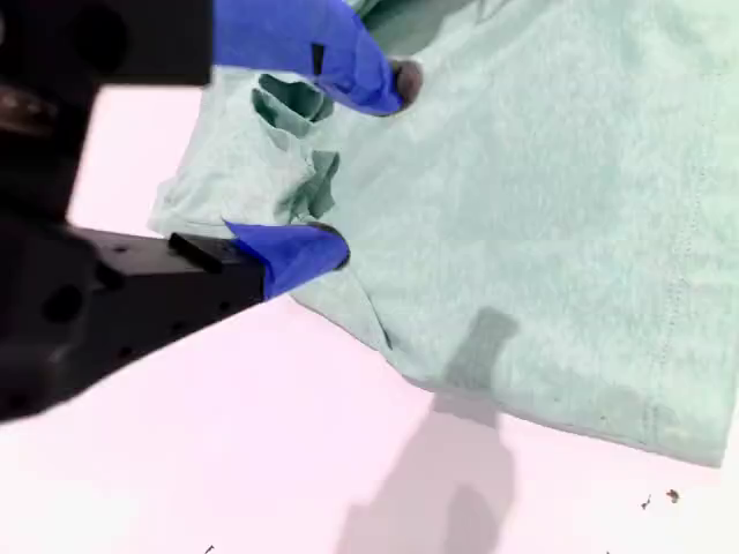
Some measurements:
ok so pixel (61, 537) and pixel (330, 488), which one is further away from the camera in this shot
It's pixel (61, 537).

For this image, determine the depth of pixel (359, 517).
That's 18.7 centimeters.

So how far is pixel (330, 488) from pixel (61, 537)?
~20.5 centimeters

